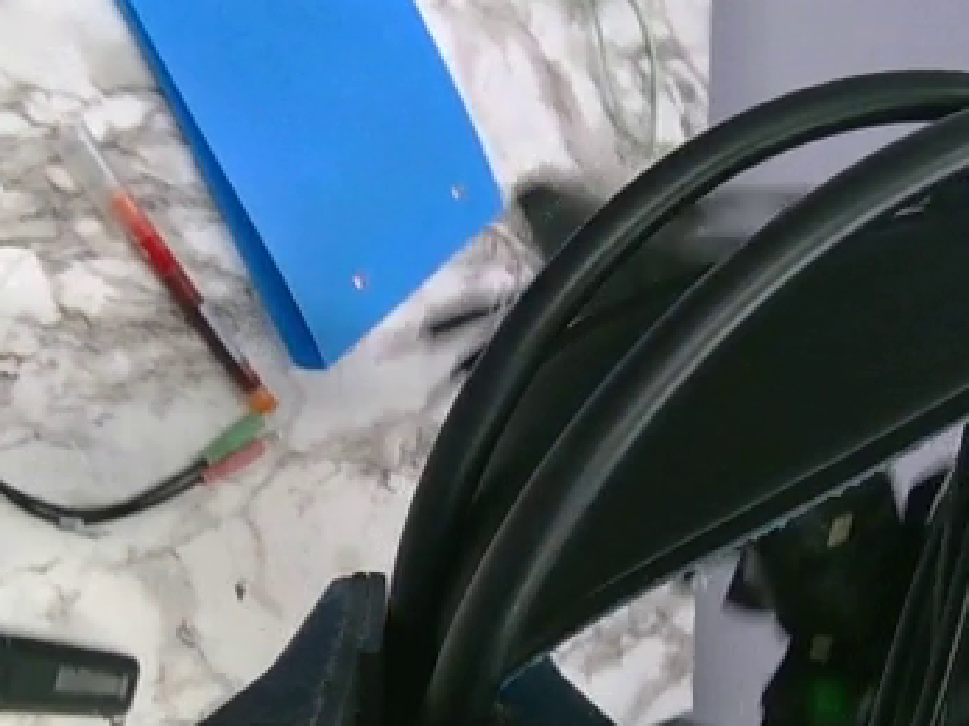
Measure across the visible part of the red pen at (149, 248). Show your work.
True size ≈ 13.7 cm
Opposite edges: (72, 140), (267, 413)
Apparent size = sqrt((267 - 72)^2 + (413 - 140)^2) = 335 px
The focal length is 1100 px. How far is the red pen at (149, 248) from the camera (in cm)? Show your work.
Distance from the camera = focal length * true size / apparent size = 1100 * 13.7 / 335 = 45.0 cm
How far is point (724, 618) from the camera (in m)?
0.86
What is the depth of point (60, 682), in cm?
39.9
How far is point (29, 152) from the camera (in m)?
0.40
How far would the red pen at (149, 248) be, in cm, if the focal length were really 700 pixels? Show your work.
Distance from the camera = focal length * true size / apparent size = 700 * 13.7 / 335 = 28.6 cm
